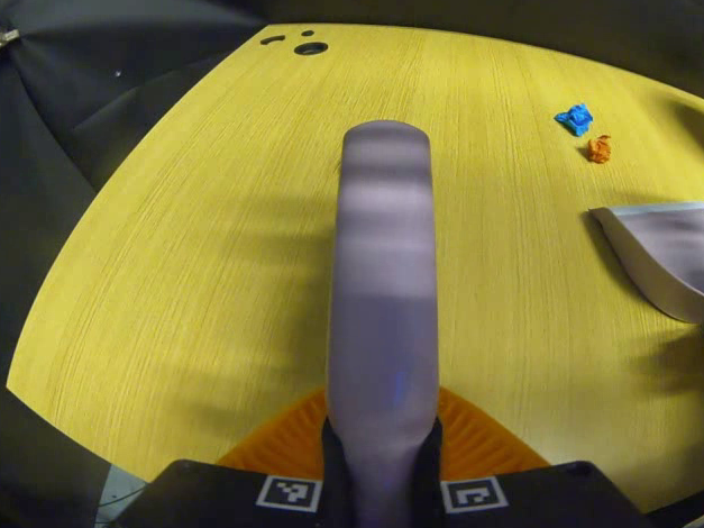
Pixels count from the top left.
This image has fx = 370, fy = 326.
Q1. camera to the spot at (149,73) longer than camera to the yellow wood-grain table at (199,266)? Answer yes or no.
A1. yes

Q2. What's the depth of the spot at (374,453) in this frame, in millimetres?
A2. ~96 mm

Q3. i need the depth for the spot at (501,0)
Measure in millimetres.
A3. ~375 mm

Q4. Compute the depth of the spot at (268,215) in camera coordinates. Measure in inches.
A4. ~11.4 in

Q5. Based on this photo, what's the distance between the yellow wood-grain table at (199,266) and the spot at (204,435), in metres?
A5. ~0.144 m

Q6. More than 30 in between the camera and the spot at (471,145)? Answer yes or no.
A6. no

